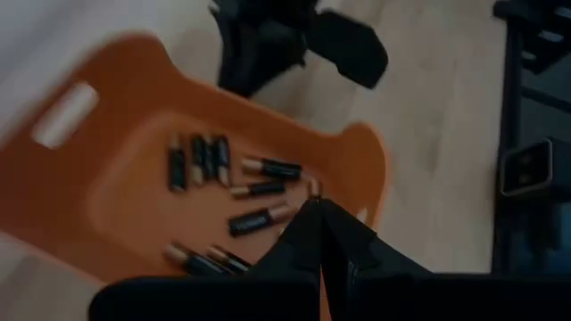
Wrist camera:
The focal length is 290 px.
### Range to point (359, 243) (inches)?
2.8 in

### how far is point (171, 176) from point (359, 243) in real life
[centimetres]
19.4 cm

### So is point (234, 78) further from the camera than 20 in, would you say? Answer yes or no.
no

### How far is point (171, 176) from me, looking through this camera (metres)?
0.230 m

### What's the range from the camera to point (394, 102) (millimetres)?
292 mm

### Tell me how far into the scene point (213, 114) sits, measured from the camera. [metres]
0.241 m

